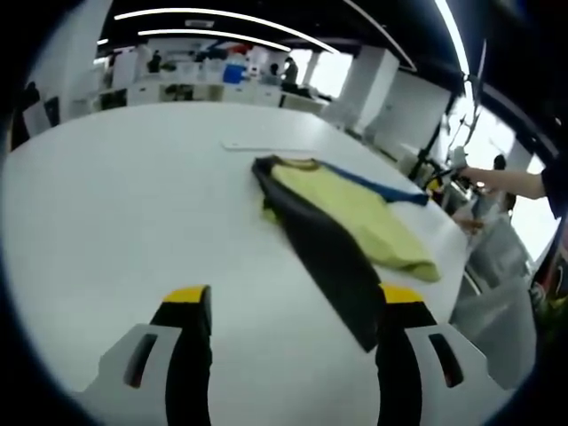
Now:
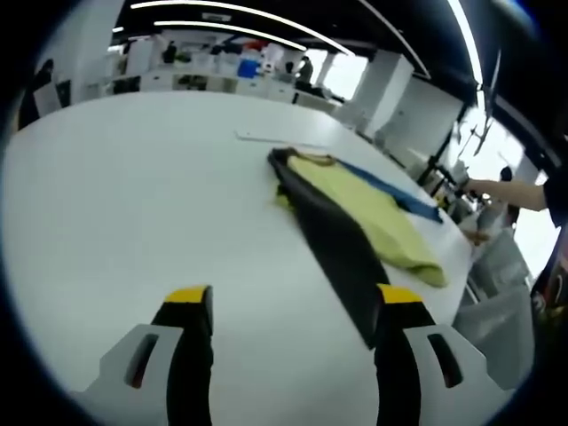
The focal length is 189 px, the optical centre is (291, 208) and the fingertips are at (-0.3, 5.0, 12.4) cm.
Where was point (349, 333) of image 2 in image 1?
[343, 337]
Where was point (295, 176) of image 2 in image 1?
[280, 186]
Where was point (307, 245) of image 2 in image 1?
[296, 255]
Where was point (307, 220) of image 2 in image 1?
[293, 230]
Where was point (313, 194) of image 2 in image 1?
[298, 204]
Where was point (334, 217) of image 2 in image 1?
[321, 225]
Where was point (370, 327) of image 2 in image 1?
[370, 328]
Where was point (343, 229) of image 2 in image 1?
[330, 236]
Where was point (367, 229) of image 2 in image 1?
[356, 233]
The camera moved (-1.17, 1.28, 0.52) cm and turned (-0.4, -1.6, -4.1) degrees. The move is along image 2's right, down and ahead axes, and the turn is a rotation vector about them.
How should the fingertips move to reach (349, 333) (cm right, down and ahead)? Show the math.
Match in image 1: (343, 337)
Lens distortion: too large to triangulate
Estimated depth ≈ 16.4 cm
Right of the camera ≈ 6.3 cm
Down from the camera ≈ 13.4 cm
Offset = (right, down, depth) - fingertips = (6.3, 13.4, 16.4) - (-0.3, 5.0, 12.4) = (6.6, 8.4, 4.0) cm
Between the fingers? no
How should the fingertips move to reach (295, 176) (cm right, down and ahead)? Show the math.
Match in image 1: (280, 186)
Lens distortion: small
With the camera's turn undone = (280, 186) rotated by (0.4, 1.6, 4.1) degrees = (287, 184)
Shift in x = 287 - 295 = -8 px, too small to triangulate
Estimated depth ≈ 32.6 cm
Right of the camera ≈ 0.9 cm
Down from the camera ≈ -5.7 cm
Offset = (right, down, depth) - fingertips = (0.9, -5.7, 32.6) - (-0.3, 5.0, 12.4) = (1.2, -10.7, 20.2) cm
Between the fingers? no
